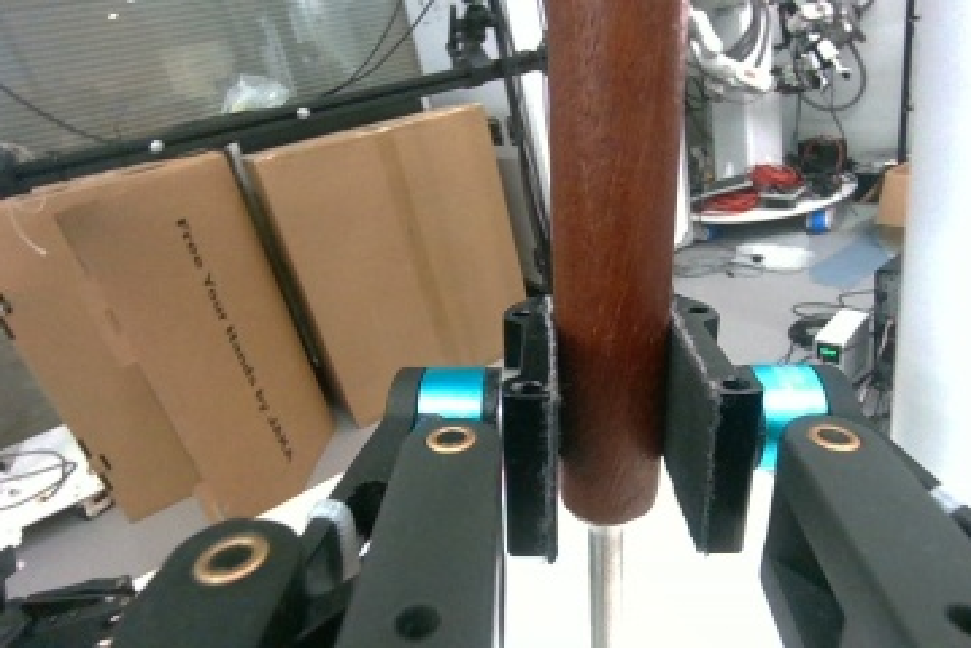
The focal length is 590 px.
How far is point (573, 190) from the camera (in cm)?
9.1
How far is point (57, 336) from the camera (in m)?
1.331
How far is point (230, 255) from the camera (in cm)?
149.7
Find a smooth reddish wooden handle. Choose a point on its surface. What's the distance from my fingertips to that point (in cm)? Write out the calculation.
Where the fingertips would meet: at (590, 368), depth ~ 11.2 cm
Smooth reddish wooden handle: at (613, 39), depth ~ 8.2 cm
Ahead = object depth - fingertip depth = 8.2 - 11.2 = -3.0 cm
Right of the fingertips ~ 0.1 cm
Down from the fingertips ~ -4.8 cm
Total distance = sqrt(ahead**2 + right**2 + down**2) = sqrt((-3.0)**2 + 0.1**2 + (-4.8)**2) = 5.7 cm
